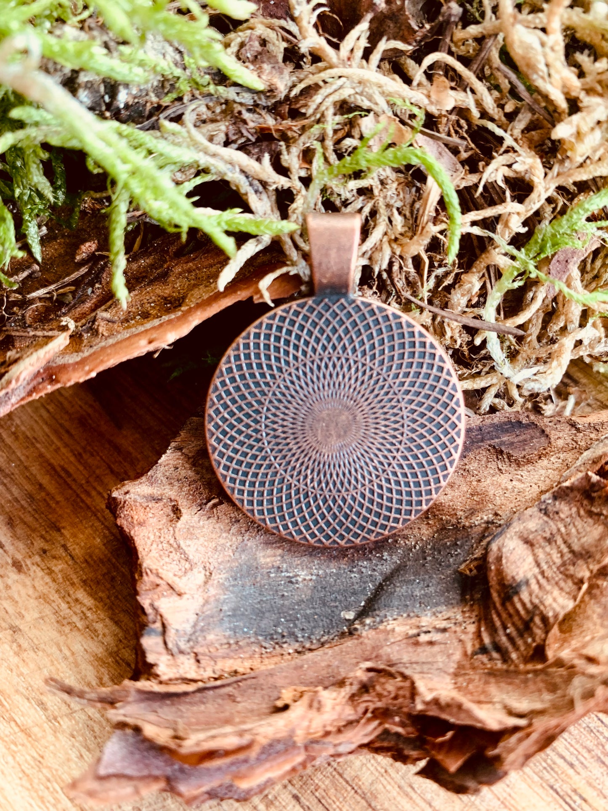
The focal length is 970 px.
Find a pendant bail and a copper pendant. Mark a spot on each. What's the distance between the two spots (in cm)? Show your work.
Pendant bail: at (333, 252), depth ≈ 10.2 cm
Copper pendant: at (335, 409), depth ≈ 10.7 cm
Difference in the image plane ≈ 1.7 cm
Depth difference = 10.7 - 10.2 = 0.5 cm
Distance = √(difference in the image plane² + depth difference²) = √(1.7² + 0.5²) = 1.8 cm
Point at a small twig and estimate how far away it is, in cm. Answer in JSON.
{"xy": [456, 315], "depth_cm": 11.3}
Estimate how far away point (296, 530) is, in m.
0.109
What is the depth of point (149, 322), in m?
0.104
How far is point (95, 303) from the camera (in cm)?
10.6
